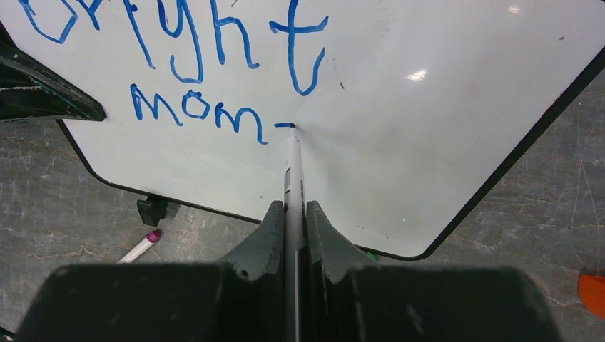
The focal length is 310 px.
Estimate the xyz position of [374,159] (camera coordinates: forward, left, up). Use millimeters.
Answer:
(187, -44, 8)

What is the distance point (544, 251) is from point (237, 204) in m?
0.279

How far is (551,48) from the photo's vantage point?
121 millimetres

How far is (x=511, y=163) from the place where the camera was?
16.6 cm

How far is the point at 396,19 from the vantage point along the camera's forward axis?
0.127 metres

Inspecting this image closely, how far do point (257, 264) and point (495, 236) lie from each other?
0.281m

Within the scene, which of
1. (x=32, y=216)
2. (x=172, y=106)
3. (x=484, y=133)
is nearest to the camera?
(x=484, y=133)

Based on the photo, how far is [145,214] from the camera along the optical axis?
0.882 ft

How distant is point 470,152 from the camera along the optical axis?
0.546ft

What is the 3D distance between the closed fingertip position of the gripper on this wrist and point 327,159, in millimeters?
55

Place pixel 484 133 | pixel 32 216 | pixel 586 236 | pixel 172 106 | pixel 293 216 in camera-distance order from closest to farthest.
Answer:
pixel 293 216 → pixel 484 133 → pixel 172 106 → pixel 586 236 → pixel 32 216

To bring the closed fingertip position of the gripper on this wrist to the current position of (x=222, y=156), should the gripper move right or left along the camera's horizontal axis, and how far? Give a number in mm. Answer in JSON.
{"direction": "left", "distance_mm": 54}

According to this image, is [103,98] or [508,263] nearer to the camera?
[103,98]

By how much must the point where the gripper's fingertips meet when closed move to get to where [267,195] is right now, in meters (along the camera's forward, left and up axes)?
(0.088, 0.024, -0.001)

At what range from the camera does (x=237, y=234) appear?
0.294 metres

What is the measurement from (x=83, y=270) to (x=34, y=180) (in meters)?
0.361

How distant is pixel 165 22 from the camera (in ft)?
0.499

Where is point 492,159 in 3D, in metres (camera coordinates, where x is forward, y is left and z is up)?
(0.166, -0.104, 0.007)

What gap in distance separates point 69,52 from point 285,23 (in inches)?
5.31

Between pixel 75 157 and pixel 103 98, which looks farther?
pixel 75 157

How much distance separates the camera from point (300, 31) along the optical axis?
0.460 feet

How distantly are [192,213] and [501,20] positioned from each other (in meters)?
0.272

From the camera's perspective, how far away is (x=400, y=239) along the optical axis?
0.240 meters

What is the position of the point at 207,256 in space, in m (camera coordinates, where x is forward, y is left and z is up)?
(0.296, 0.091, -0.081)

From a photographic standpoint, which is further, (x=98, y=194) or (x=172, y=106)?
(x=98, y=194)

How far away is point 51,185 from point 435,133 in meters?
0.349

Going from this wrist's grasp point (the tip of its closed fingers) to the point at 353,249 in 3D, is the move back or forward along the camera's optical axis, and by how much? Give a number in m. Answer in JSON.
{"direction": "back", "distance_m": 0.061}
